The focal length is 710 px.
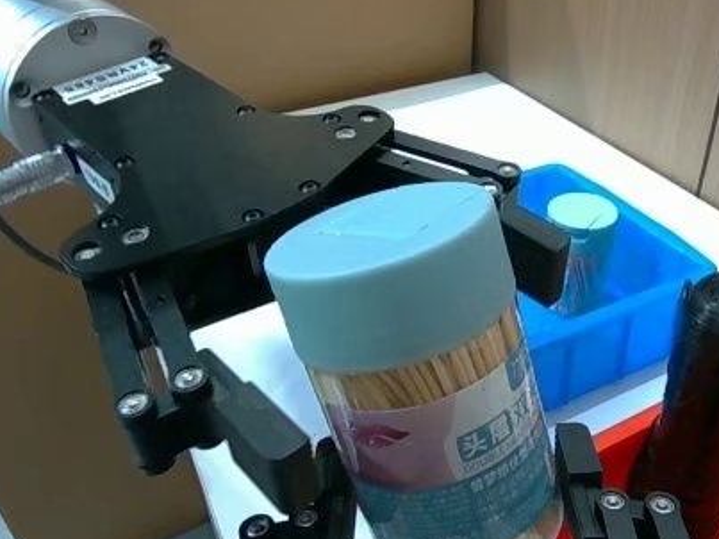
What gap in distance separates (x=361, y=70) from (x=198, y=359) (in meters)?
0.762

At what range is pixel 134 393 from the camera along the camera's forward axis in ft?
0.434

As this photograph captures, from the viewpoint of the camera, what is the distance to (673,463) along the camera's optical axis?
0.309 meters

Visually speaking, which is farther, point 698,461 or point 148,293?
point 698,461

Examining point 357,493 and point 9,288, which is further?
point 9,288

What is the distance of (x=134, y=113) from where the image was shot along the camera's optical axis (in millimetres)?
199

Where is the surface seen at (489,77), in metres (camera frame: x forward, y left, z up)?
(0.887, -0.169, 0.249)

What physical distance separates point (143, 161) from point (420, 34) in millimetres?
738

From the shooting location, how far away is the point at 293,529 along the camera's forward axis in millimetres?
143

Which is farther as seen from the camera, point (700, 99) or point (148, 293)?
point (700, 99)

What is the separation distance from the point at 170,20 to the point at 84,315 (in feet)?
1.130

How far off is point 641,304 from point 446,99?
0.493m

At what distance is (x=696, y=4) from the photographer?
56.8 centimetres

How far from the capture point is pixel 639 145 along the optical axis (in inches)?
27.07

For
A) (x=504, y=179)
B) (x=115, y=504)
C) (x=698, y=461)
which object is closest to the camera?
(x=504, y=179)

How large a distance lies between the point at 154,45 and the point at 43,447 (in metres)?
0.811

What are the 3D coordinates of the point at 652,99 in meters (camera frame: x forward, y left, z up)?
(0.650, -0.285, 0.166)

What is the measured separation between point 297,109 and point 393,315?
2.484ft

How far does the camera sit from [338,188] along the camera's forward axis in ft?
0.579

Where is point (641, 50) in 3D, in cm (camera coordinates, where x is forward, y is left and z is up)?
(64.5, -27.2, 21.2)

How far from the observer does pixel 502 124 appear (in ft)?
2.568

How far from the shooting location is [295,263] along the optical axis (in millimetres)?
128

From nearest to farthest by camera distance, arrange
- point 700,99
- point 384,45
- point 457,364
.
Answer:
point 457,364
point 700,99
point 384,45
